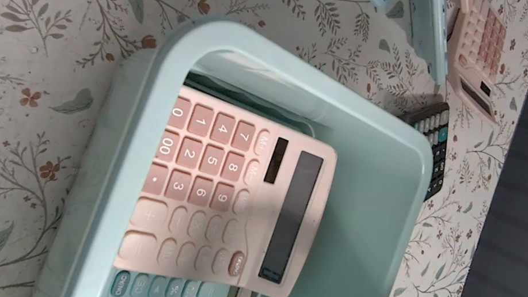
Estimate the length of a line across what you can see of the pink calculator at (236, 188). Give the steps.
Real span ≈ 11.7 cm
Edges: (203, 280), (263, 117)
Span in the image = √((263 − 203)² + (280 − 117)²) = 174 px
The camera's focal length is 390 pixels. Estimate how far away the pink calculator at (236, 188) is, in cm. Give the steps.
Depth = focal length × real span / span in the image = 390 × 11.7 / 174 = 26.2 cm
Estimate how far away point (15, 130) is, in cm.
25.6
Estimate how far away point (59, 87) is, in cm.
26.5
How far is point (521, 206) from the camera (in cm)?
69.4
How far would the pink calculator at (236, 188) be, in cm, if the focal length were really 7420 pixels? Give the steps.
Depth = focal length × real span / span in the image = 7420 × 11.7 / 174 = 498.9 cm
